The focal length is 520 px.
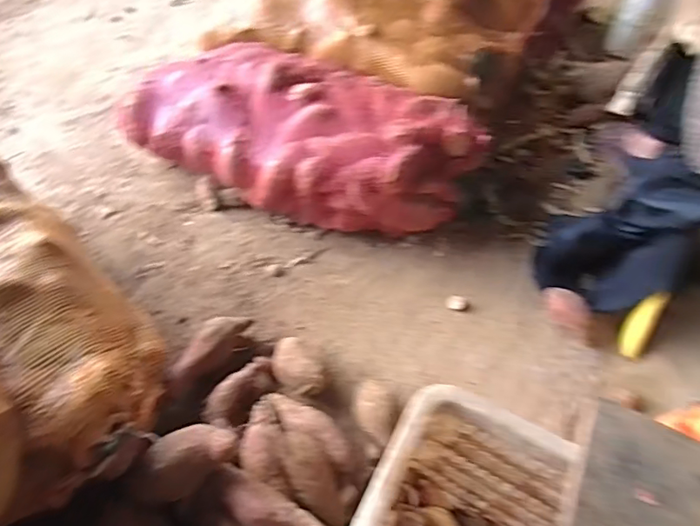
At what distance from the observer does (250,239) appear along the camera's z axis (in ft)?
3.270

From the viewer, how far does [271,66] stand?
965 millimetres

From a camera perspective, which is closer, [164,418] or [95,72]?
[164,418]

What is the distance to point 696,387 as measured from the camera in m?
0.947

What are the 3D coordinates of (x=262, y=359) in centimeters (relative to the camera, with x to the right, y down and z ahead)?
(-14.3, 15.5, 81.1)

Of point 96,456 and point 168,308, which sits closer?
point 96,456

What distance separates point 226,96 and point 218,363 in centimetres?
49.7

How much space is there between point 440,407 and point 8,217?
66.0 cm

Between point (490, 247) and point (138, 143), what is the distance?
2.428 ft

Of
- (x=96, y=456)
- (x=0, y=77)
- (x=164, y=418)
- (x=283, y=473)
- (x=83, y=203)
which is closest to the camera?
(x=96, y=456)

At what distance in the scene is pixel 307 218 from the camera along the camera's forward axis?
3.177 ft

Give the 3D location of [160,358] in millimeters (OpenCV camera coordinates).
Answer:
(-278, 140, 721)

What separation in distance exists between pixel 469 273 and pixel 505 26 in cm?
62.9

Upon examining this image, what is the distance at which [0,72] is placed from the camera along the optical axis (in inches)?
49.19

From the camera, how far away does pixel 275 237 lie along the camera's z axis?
1.002m

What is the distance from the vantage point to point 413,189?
92.5 centimetres

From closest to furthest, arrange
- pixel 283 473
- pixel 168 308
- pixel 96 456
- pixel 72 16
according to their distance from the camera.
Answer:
pixel 96 456 → pixel 283 473 → pixel 168 308 → pixel 72 16

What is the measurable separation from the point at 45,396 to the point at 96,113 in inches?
33.55

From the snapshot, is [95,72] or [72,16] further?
[72,16]

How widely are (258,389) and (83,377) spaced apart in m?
0.288

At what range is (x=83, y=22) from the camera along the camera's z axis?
1.431 metres

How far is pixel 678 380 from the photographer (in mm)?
941

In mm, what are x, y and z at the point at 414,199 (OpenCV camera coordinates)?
(114, -118, 993)
